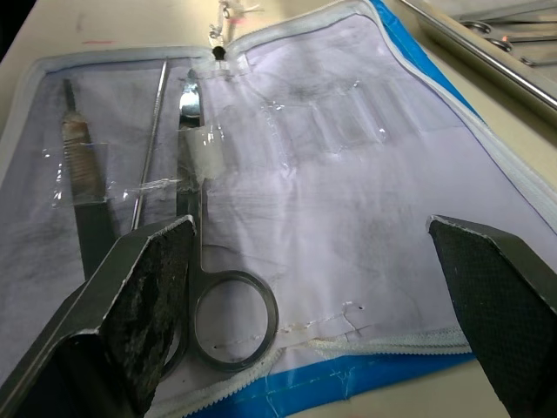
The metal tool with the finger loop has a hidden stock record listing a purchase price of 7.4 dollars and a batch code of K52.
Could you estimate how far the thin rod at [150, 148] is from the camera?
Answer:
I'd say 12.4 cm.
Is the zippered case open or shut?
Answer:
The zippered case is lying open.
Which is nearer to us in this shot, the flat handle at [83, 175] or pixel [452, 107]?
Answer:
Going with the flat handle at [83, 175].
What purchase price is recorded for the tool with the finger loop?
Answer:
Its recorded purchase price is 7.4 dollars.
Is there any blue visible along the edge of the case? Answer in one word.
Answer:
Yes
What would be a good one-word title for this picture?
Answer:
Instruments
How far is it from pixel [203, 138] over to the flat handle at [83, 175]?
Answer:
Looks like 4.3 cm.
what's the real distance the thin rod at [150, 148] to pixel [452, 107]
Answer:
That's roughly 11.8 cm.
